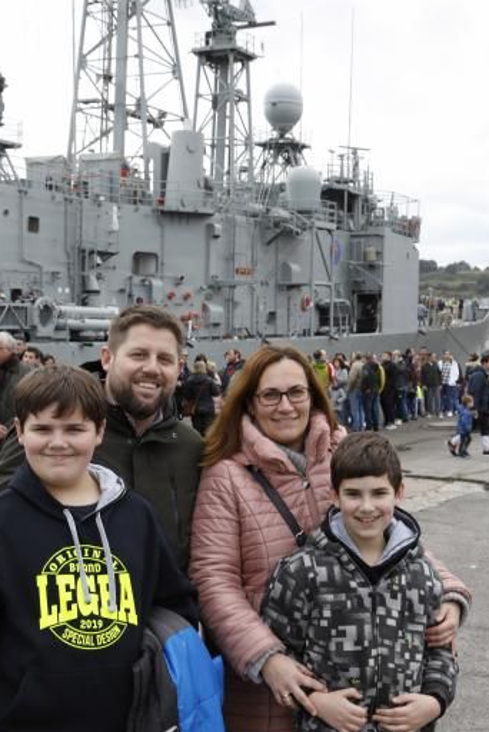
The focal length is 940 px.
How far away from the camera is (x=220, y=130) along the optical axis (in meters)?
32.9

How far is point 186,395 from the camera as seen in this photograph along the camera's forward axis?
12.4 m

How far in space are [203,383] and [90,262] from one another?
1062 centimetres

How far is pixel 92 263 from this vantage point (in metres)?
22.2

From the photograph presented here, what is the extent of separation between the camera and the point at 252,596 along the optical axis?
2.58m

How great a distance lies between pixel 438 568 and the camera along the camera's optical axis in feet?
8.67

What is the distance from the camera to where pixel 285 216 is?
2719 cm

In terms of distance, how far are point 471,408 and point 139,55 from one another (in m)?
16.8

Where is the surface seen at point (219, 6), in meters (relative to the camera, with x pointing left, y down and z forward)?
(0.82, -11.88, 31.98)

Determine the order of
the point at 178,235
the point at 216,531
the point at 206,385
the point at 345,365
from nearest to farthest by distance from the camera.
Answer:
the point at 216,531 → the point at 206,385 → the point at 345,365 → the point at 178,235

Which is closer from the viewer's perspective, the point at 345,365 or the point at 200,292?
the point at 345,365

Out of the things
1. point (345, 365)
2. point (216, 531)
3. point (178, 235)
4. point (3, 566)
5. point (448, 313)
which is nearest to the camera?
point (3, 566)

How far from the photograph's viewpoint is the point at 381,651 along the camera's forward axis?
235 cm

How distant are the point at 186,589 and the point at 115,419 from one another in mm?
517

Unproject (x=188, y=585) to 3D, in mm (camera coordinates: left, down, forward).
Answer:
(142, 553, 2357)

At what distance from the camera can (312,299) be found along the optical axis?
27.7 m

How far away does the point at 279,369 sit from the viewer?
266 cm

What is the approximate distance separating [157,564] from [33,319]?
16778mm

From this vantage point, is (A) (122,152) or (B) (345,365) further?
(A) (122,152)

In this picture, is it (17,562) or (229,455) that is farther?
(229,455)

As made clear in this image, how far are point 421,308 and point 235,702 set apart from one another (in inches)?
1334

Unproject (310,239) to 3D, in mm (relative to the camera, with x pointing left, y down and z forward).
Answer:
(-1999, -3790, 28580)

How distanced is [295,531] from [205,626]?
14.3 inches
